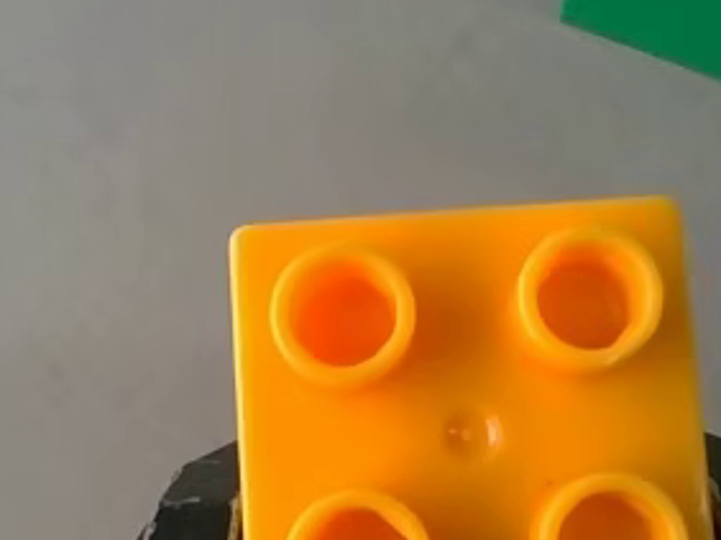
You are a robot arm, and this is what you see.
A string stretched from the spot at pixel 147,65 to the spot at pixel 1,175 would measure 2.9 centimetres.
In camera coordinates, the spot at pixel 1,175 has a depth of 15.7 centimetres.
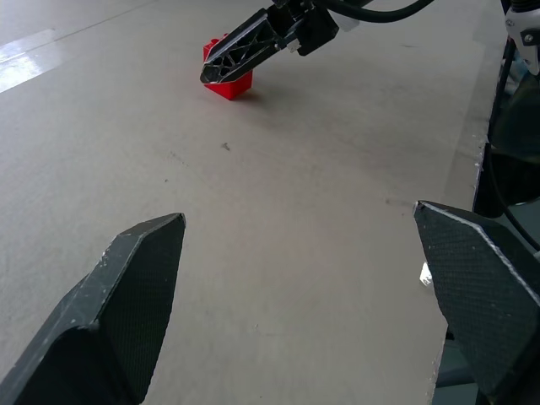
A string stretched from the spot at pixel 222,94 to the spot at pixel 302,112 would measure 6.8 centimetres.
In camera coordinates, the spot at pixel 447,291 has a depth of 8.4 centimetres.
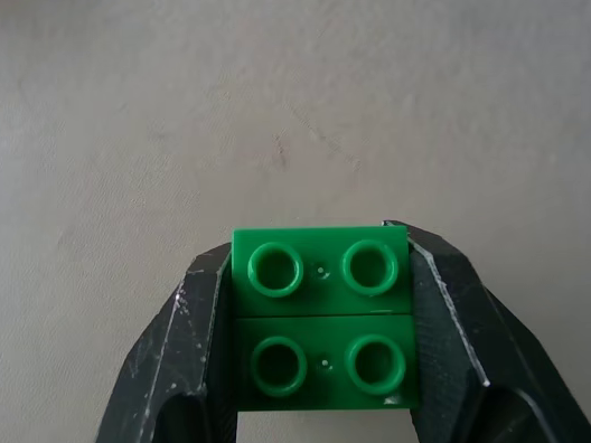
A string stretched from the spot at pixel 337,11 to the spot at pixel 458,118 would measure 4.8 centimetres.
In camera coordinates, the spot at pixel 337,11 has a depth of 13.4 centimetres.
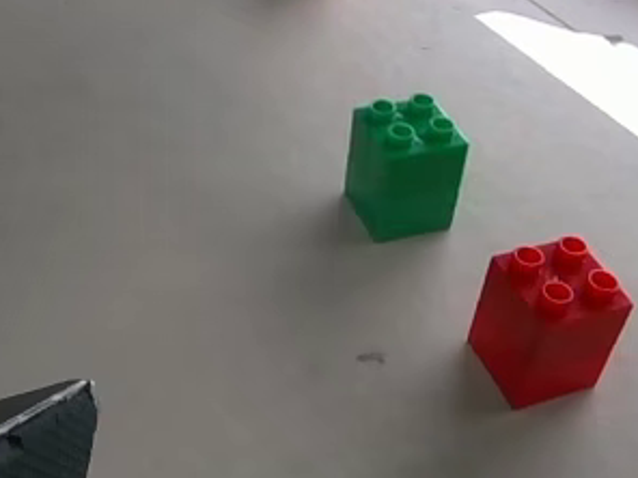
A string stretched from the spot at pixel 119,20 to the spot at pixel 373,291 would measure 20.9 centimetres.
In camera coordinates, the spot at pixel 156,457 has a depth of 22.7 centimetres.
